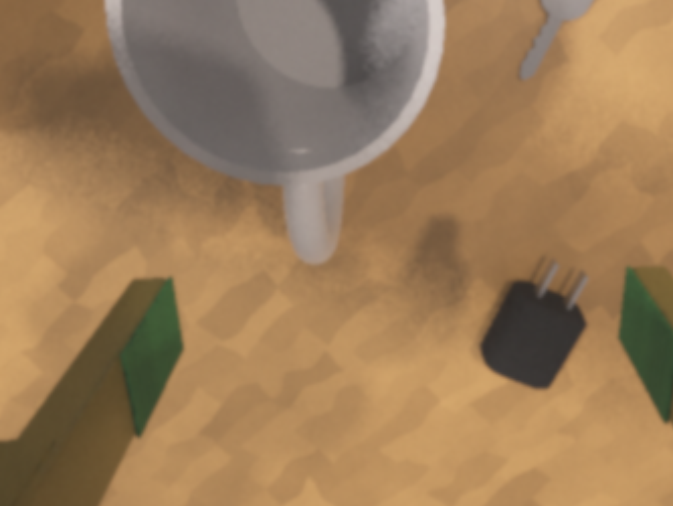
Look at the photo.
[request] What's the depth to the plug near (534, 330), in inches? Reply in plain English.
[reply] Roughly 9.9 inches from the viewpoint.
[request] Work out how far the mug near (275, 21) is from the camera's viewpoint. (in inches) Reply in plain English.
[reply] About 9.1 inches from the camera.
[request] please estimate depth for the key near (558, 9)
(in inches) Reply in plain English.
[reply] Roughly 8.7 inches.
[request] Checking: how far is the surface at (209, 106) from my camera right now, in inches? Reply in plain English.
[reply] It's 6.7 inches away.
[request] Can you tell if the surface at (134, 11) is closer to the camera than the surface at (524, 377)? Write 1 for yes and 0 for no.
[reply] 1
